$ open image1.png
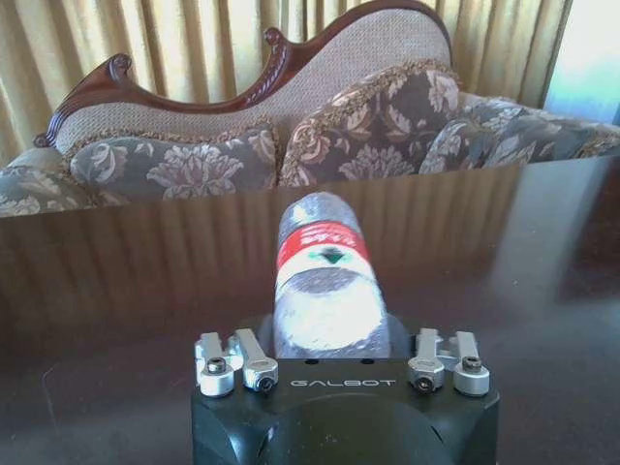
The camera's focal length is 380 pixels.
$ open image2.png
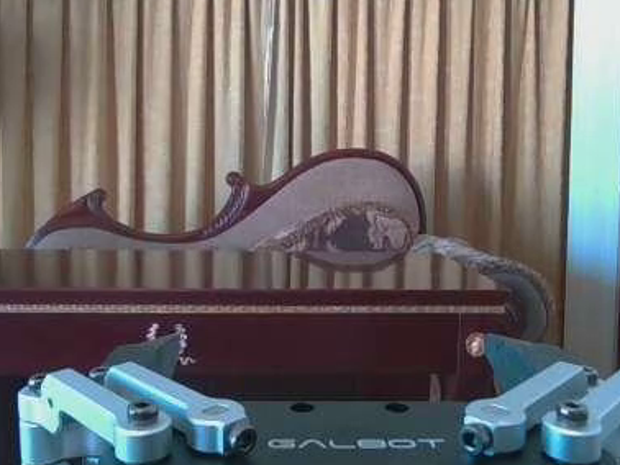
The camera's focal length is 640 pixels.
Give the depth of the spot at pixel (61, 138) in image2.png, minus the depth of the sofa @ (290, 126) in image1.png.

63.8 inches

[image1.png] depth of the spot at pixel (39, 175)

44.7 inches

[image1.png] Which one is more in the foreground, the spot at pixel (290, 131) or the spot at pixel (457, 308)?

the spot at pixel (457, 308)

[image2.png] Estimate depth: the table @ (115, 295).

42.5 inches

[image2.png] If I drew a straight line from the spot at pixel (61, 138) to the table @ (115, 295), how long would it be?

90.9 inches

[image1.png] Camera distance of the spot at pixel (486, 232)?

14.6 inches

